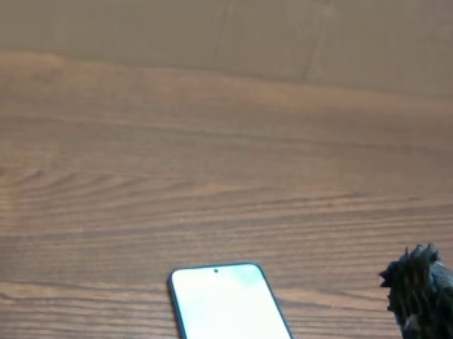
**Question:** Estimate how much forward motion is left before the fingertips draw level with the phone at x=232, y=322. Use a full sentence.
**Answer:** The forward distance from the fingertips along the gripper's pointing direction to the phone at x=232, y=322 is 13.3 centimetres.

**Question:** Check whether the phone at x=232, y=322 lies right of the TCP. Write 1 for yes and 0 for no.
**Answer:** 1

